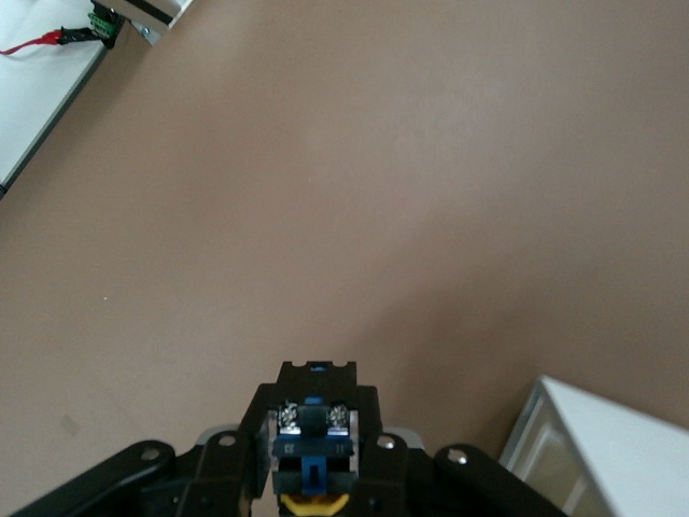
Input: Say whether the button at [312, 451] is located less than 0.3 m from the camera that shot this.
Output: Yep
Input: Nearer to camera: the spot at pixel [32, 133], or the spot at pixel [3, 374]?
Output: The spot at pixel [32, 133]
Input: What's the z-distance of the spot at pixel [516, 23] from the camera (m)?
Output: About 0.40 m
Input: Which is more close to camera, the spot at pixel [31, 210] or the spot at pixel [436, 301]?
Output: The spot at pixel [436, 301]
